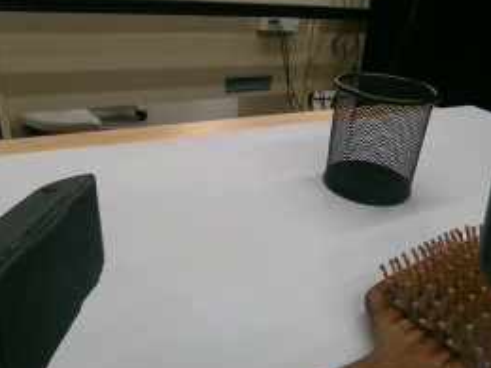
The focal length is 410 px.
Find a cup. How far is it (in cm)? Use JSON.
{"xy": [378, 138], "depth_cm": 33.9}
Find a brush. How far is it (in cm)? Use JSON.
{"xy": [452, 317], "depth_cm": 20.8}
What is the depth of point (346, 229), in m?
0.324
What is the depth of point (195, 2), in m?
1.133
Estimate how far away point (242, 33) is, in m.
1.568
